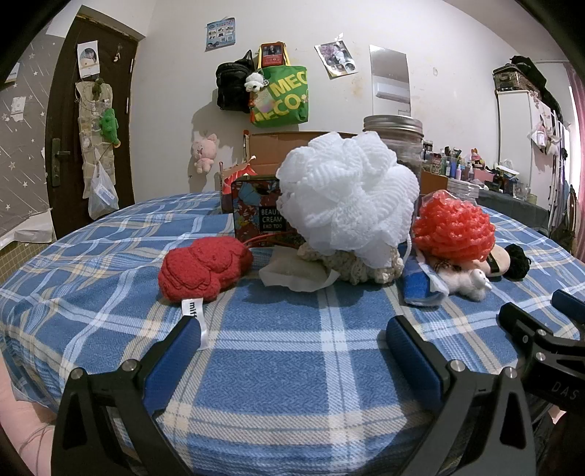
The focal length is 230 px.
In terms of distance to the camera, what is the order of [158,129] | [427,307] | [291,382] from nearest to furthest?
[291,382] < [427,307] < [158,129]

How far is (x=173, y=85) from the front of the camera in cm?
106.6

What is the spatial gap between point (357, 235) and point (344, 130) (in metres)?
1.42

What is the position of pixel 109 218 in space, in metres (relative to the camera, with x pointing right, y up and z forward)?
(-0.385, 0.074, 0.348)

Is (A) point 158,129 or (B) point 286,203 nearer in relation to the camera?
(B) point 286,203

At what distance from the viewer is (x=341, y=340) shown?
4.16 inches

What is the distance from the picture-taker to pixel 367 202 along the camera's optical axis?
0.358 feet

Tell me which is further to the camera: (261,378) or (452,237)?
(452,237)

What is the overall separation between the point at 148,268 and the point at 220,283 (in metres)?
0.08

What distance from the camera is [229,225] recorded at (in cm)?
26.5

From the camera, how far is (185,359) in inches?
3.36

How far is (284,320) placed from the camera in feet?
0.39

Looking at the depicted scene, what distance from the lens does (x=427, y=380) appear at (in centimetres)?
6.3

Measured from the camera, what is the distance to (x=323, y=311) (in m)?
0.13

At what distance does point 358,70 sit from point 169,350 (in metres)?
1.67

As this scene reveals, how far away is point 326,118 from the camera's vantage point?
1.23 meters

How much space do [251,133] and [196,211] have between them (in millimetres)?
1150

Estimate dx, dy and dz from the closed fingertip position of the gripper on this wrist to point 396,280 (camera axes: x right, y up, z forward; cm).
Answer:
(7.8, 1.5, 2.5)

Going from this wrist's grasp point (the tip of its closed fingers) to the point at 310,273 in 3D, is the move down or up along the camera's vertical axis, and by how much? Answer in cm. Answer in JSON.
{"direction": "up", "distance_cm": 2.2}

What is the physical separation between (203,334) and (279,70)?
1.35m

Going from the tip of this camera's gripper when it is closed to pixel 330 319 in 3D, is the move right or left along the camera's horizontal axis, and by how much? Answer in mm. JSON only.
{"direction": "right", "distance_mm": 21}

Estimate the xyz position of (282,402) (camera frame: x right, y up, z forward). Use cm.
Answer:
(-0.4, -5.8, 7.4)

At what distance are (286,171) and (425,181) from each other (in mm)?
361

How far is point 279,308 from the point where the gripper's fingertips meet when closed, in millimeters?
8

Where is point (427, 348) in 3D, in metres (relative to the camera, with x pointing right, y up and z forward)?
(0.053, -0.037, 0.072)

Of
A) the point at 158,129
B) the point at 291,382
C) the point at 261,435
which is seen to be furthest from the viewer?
the point at 158,129
